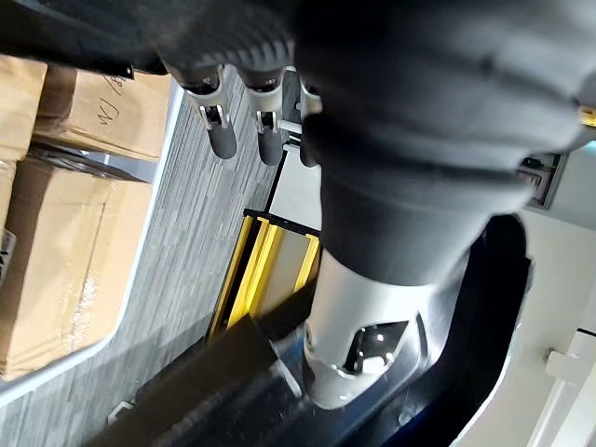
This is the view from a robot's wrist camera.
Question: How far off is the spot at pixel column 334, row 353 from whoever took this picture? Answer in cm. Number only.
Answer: 9.3

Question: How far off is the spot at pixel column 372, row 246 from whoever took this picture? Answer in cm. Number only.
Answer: 7.0

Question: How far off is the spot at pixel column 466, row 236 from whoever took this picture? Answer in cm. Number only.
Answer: 6.6

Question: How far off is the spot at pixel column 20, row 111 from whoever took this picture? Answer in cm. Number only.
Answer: 26.2

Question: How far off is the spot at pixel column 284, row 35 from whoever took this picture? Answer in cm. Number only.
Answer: 7.4

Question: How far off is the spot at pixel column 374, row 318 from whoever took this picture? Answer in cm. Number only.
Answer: 8.1

